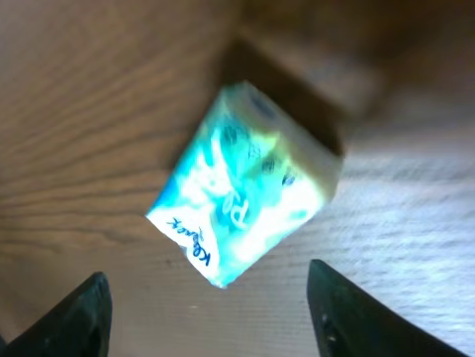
The blue tissue pack at column 241, row 183 sideways from the fingers: how far (centimetres)? -> right: 1.4
What's the image-vertical offset of the blue tissue pack at column 241, row 183 from the gripper's line in the wrist camera (centimetres)? -> up: 2.4
1.6 cm forward along the gripper axis — would that still leave it short of the blue tissue pack at column 241, row 183? -> yes
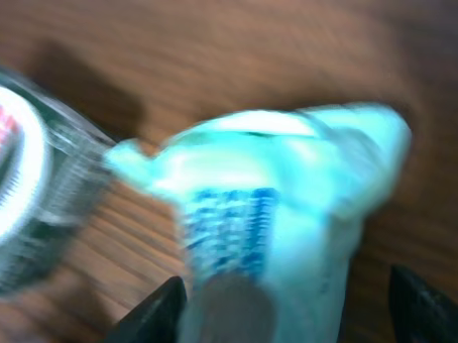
The mint packet at column 281, row 192 sideways from the fingers: how far (centimetres)? -> right: 0.1
What's the image-vertical offset of the mint packet at column 281, row 192 from the gripper's line in the wrist camera (centimetres)? -> up: 3.8
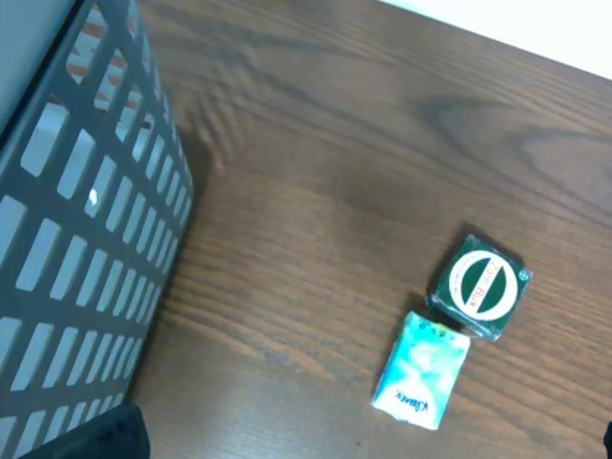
The teal pack at column 423, row 371 sideways from the fingers: how far (centimetres)? -> right: 3.7
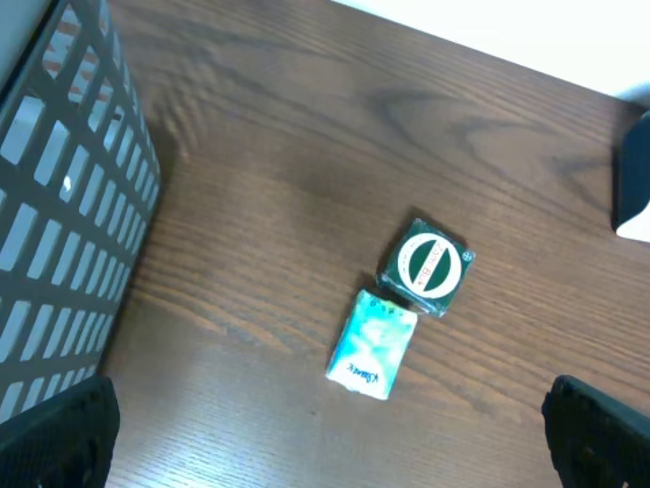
The round dark tin at column 431, row 262 sideways from the fingers: how far (centimetres)? -> right: 8.8
